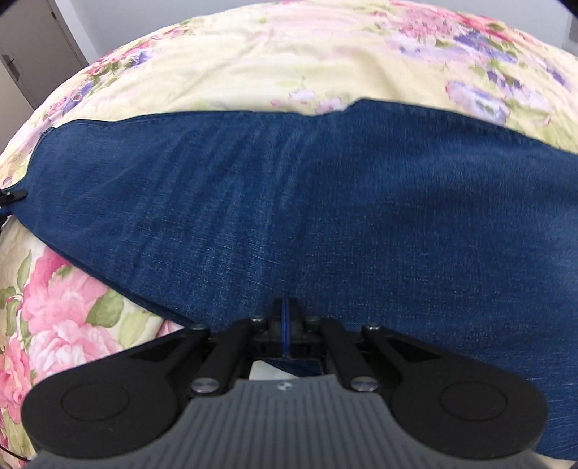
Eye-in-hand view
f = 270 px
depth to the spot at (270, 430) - 42 millimetres
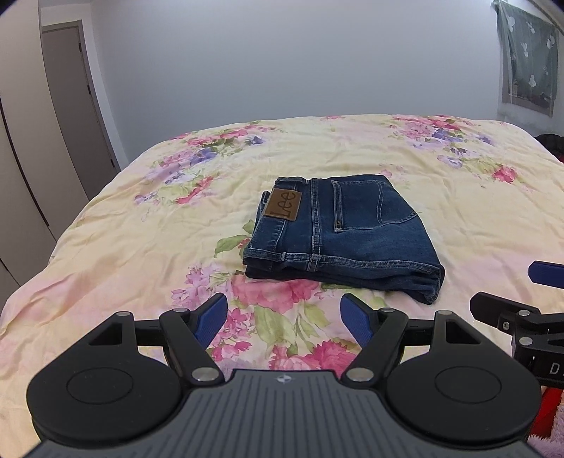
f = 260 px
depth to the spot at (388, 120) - 857 millimetres
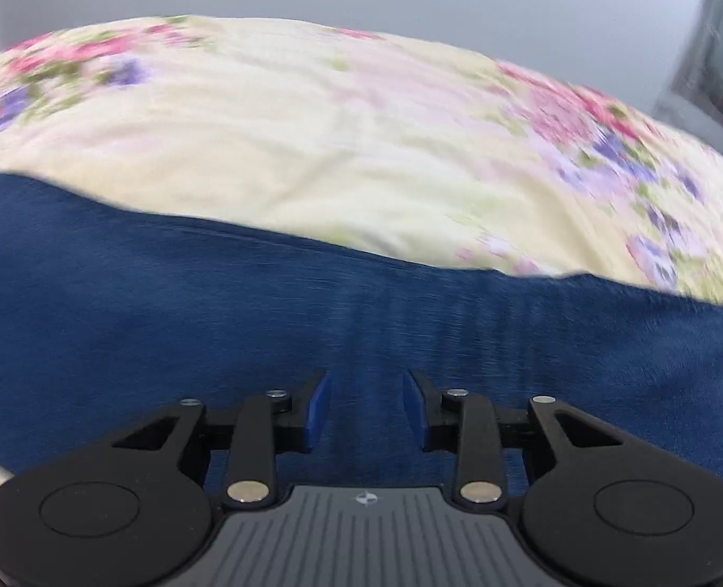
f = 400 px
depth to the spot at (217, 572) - 42 millimetres
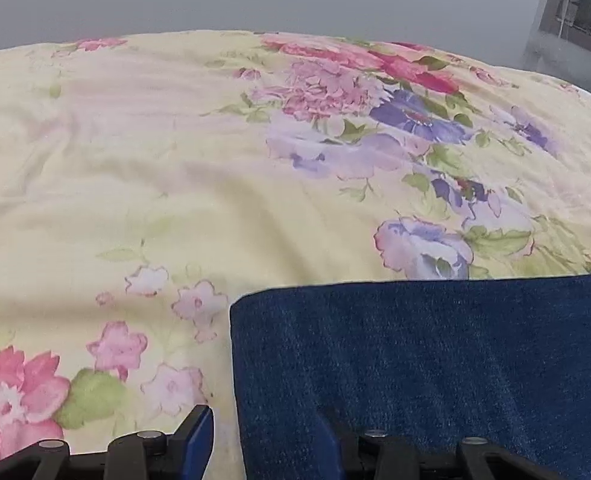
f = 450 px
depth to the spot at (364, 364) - 222 millimetres
